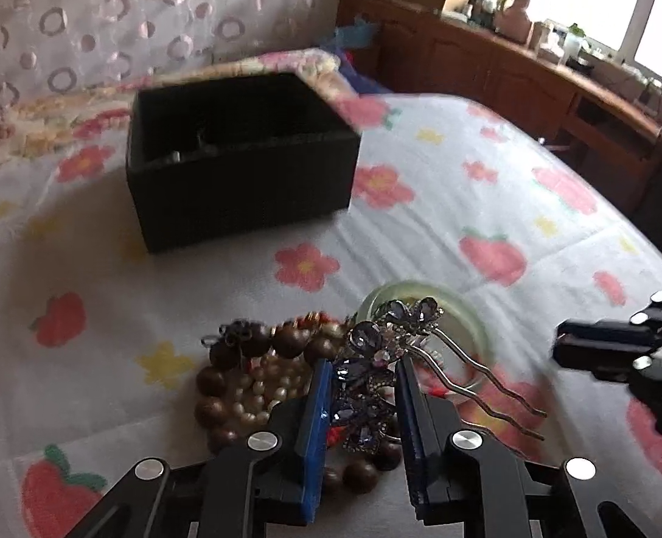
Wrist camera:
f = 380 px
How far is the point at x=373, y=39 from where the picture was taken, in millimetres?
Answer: Looks like 1652 millimetres.
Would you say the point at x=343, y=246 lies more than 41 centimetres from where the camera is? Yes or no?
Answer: No.
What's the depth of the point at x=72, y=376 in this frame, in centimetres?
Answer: The camera is 14.2 centimetres from the point at x=72, y=376.
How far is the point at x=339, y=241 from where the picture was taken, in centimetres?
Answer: It's about 22.2 centimetres away.
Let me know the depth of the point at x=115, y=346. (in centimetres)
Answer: Around 15.7 centimetres.
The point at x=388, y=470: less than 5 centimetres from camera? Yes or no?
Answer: No.
